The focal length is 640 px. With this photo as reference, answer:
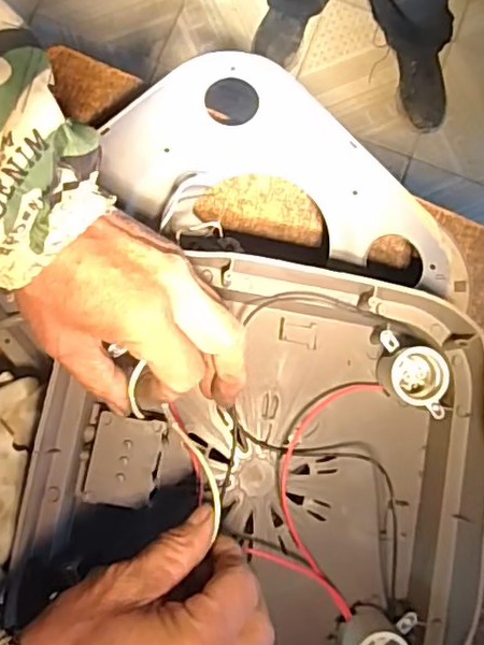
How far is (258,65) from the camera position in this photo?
0.470 metres

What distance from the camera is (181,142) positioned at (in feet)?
1.503

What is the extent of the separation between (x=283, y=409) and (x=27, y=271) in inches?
7.76

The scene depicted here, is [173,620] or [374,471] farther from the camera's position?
[374,471]

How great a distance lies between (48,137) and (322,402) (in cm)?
24.4

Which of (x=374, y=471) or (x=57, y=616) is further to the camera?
(x=374, y=471)

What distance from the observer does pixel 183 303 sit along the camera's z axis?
324 millimetres

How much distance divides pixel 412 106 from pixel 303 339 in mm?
996

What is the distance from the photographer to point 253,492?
1.407ft

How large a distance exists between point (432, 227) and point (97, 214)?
251mm

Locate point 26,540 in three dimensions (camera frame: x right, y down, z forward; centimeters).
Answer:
(-11.9, 11.9, 37.6)

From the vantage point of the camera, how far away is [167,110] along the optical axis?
1.507 feet

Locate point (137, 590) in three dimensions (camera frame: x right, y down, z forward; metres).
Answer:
(-0.046, 0.116, 0.298)

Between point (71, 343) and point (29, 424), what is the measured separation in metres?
0.124

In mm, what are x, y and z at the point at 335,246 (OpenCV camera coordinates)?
(69, -57, 464)

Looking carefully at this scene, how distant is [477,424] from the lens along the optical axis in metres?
0.402

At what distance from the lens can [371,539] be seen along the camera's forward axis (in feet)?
1.423

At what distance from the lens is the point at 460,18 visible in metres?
1.318

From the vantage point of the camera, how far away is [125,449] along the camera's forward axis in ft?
1.314

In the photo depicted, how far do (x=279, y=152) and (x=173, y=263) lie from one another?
18.0 cm
